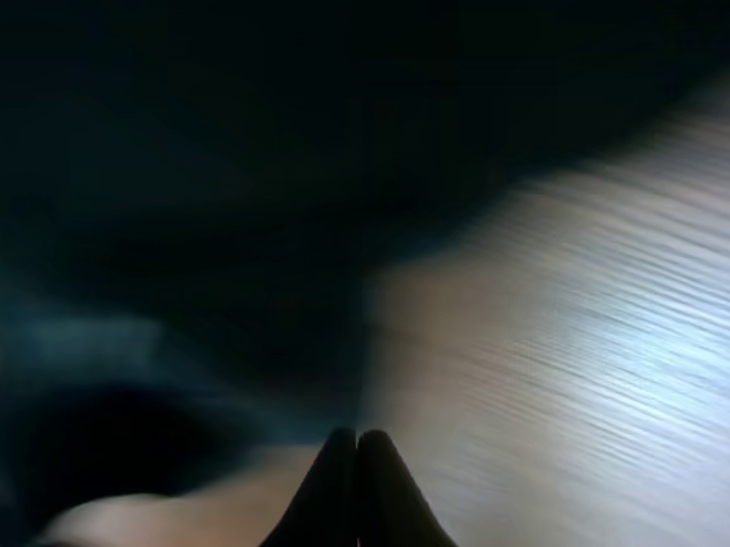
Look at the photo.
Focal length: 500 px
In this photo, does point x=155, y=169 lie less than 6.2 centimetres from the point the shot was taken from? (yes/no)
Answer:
no
